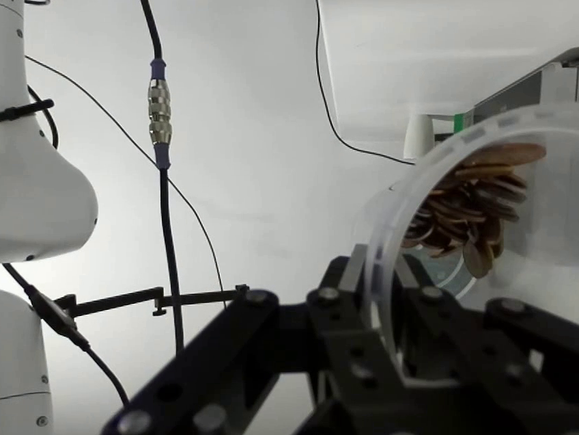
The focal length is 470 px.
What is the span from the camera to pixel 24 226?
45.8cm

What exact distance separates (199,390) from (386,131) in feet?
4.58

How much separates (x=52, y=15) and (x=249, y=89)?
2.845ft

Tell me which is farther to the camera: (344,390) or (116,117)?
(116,117)

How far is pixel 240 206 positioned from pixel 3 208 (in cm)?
149.0

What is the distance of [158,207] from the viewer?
75.99 inches

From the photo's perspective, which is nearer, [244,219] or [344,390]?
[344,390]

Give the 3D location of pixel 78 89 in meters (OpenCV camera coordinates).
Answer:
(-0.872, -0.529, 1.904)

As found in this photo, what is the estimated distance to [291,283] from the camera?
1956mm

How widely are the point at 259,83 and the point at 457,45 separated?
1.42 m

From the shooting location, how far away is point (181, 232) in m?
1.94

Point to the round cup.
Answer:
(555,247)

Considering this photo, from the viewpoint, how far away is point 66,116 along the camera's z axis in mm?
1909

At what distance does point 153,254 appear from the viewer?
1945mm

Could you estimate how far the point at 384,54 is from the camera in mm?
598

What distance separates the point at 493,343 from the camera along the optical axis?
0.332 ft

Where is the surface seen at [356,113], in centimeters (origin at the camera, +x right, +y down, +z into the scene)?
(15.6, -24.3, 109.7)
